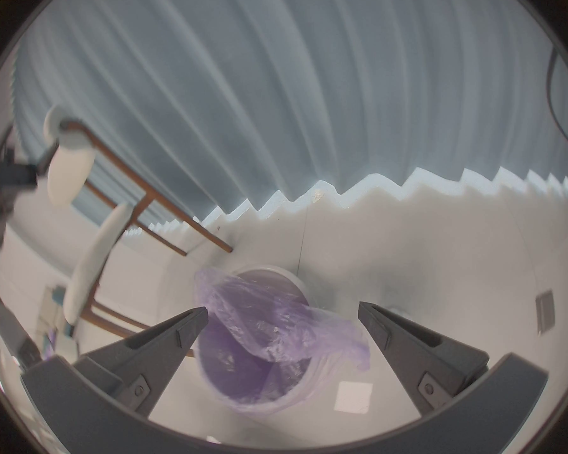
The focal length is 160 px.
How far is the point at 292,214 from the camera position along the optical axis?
0.629m

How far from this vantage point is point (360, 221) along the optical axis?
50.0cm

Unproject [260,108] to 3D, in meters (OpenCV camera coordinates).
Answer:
(-0.071, -0.349, 0.420)

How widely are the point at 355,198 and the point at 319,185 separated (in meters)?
0.168

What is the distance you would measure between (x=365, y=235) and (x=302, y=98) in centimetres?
43.7

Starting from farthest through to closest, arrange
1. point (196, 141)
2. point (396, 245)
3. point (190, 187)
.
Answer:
1. point (190, 187)
2. point (196, 141)
3. point (396, 245)

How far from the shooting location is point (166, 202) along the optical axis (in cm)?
45.1

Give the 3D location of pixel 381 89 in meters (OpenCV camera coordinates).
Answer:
(0.240, -0.340, 0.295)

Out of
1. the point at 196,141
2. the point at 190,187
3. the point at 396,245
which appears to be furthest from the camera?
the point at 190,187

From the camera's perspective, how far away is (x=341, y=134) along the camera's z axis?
1.479ft

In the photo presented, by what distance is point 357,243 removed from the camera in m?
0.462

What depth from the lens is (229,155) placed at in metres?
0.567

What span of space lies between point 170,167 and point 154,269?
26.41 inches

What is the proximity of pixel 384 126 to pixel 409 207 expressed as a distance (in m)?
0.266

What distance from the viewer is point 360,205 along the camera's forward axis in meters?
0.534

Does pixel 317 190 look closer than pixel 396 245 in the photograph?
No

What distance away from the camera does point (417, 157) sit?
422 millimetres

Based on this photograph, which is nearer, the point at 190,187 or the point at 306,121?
the point at 306,121

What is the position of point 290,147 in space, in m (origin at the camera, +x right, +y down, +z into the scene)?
(0.022, -0.264, 0.519)

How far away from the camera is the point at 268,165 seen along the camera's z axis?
59.3cm

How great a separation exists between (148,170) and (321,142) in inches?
30.63

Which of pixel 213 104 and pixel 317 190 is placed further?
pixel 317 190

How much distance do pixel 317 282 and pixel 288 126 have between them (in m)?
0.478
